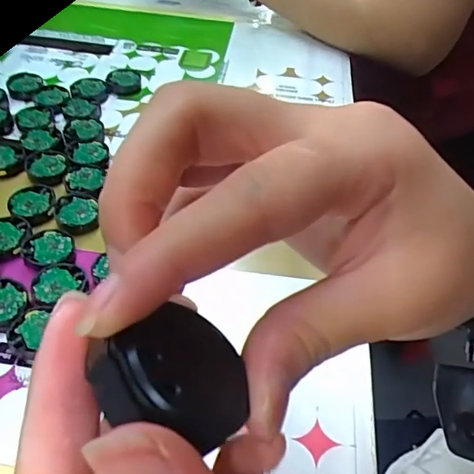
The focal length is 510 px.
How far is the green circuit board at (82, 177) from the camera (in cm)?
35.5
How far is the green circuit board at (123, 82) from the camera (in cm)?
45.2
